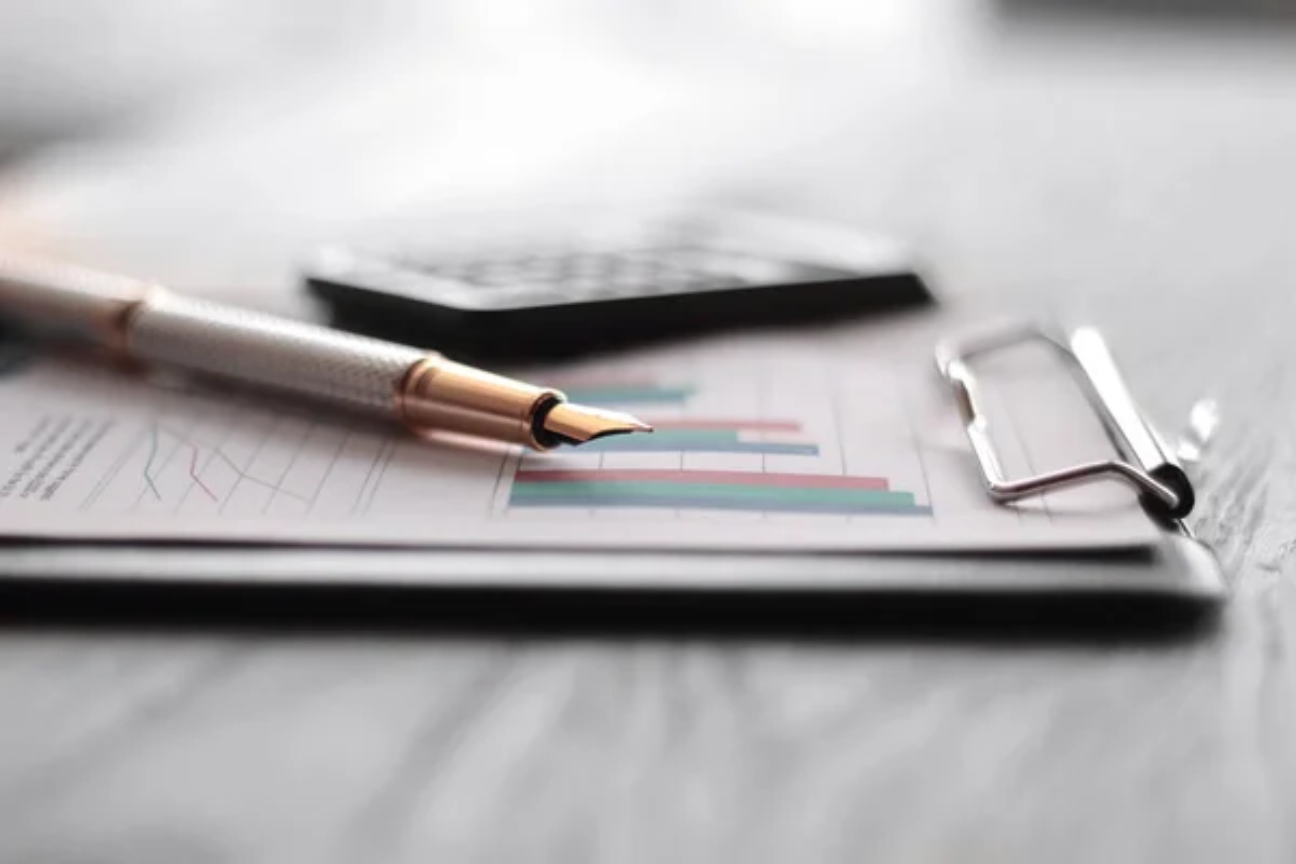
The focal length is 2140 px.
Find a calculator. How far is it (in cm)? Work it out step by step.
Pixel: (603, 277)
Edge pixels: (309, 290), (914, 268)
Apparent size = sqrt((914 - 309)^2 + (290 - 268)^2) = 605 px
True size: about 12.5 cm
Distance from the camera = focal length * true size / apparent size = 2140 * 12.5 / 605 = 44.2 cm
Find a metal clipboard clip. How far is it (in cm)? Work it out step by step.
Pixel: (1107, 405)
Edge pixels: (940, 344), (1193, 493)
Apparent size = sqrt((1193 - 940)^2 + (493 - 344)^2) = 294 px
True size: about 5.1 cm
Distance from the camera = focal length * true size / apparent size = 2140 * 5.1 / 294 = 37.1 cm
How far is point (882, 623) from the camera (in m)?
0.33
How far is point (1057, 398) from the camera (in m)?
0.39
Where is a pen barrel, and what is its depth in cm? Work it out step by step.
Pixel: (271, 353)
Edge pixels: (126, 322), (402, 381)
Apparent size = sqrt((402 - 126)^2 + (381 - 322)^2) = 282 px
True size: about 5.2 cm
Distance from the camera = focal length * true size / apparent size = 2140 * 5.2 / 282 = 39.5 cm
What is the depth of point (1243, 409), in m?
0.41
